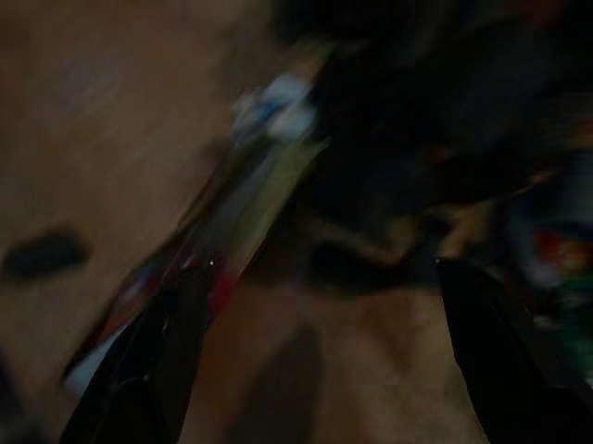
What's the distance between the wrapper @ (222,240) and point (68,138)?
0.115m
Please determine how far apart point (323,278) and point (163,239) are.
0.069m
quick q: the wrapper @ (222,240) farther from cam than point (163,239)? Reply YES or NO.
NO
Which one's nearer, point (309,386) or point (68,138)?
Point (309,386)
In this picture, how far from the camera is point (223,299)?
0.127m
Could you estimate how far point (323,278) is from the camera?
0.154m
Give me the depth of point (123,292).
0.139m
